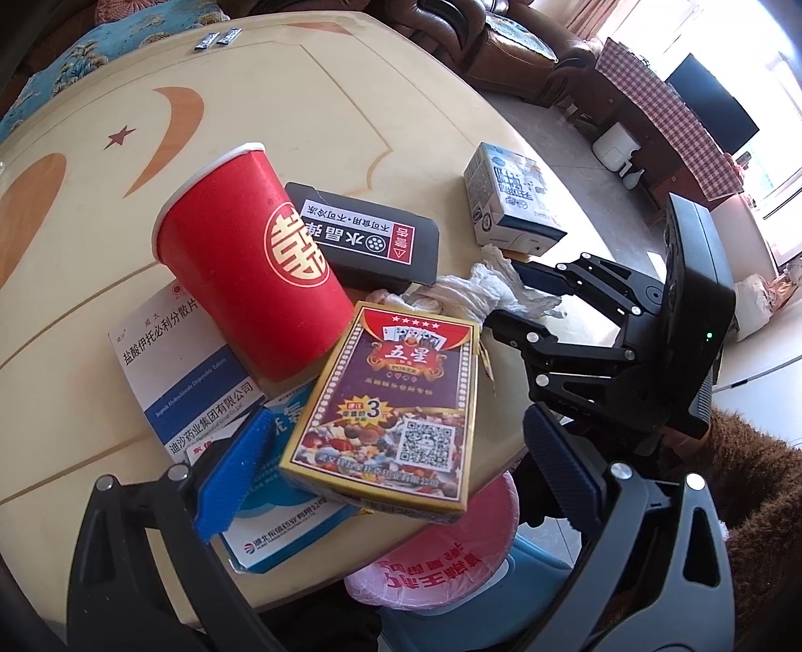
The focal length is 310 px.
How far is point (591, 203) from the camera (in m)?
1.231
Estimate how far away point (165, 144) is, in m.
0.177
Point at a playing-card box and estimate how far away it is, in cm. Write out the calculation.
Position in the image: (391, 405)
Opposite edges: (310, 397), (474, 423)
Span in pixels = √((474 - 310)² + (423 - 397)²) = 166 px
Actual span ≈ 5.9 cm
Depth = focal length · actual span / span in pixels = 310 · 5.9 / 166 = 11.0 cm
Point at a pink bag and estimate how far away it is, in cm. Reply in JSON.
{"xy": [441, 557], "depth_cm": 39.6}
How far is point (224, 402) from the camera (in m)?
0.123
